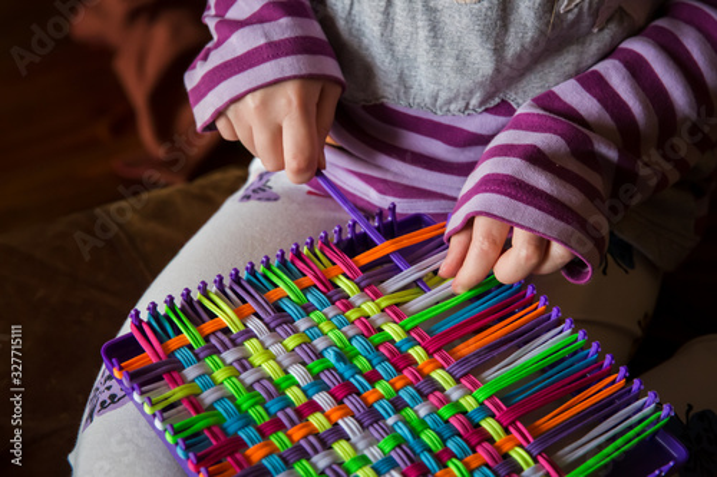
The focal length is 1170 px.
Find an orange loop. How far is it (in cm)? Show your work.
Pixel: (301, 285)
Edge pixels: (115, 374), (445, 222)
Size in the image = √((445 - 115)² + (374 - 222)²) = 363 px
Real size ≈ 16.0 cm
Depth = focal length × real size / size in the image = 1170 × 16.0 / 363 = 51.6 cm
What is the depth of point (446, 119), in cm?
58.2
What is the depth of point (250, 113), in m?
0.55
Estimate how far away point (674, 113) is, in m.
0.57
